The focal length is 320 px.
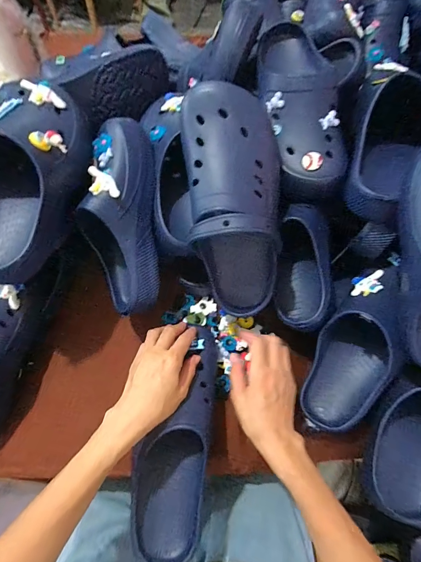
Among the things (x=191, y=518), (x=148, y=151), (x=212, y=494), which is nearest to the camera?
(x=191, y=518)

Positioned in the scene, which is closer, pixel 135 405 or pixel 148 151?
pixel 135 405

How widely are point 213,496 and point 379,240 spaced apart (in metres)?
0.473

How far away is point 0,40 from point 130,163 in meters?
0.460

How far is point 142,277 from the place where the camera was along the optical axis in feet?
1.521

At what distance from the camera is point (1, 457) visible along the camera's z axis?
45.5cm

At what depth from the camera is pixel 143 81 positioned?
1.863 feet

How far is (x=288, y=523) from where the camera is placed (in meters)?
0.506

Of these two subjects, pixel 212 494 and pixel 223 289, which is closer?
pixel 223 289

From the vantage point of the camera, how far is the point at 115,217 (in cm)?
43.8

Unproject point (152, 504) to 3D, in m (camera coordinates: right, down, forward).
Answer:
(-0.074, 0.283, 0.411)

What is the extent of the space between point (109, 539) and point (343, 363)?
1.411 feet

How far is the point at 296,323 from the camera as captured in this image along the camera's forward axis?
18.45 inches

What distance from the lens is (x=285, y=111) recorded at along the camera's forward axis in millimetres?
462

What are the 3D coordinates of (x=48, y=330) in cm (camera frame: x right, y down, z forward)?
(-25.9, 8.0, 51.8)

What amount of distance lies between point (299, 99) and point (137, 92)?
0.291m

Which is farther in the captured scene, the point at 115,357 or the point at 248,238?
the point at 115,357

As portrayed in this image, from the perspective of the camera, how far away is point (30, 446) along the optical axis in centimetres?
48.4

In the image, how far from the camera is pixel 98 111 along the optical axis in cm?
54.4

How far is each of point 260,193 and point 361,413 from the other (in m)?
0.319

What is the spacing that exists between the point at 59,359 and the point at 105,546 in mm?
279

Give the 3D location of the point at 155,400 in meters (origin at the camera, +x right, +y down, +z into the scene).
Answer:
(-0.063, 0.135, 0.368)

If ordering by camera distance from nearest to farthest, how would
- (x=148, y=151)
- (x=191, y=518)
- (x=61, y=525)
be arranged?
(x=61, y=525) → (x=191, y=518) → (x=148, y=151)
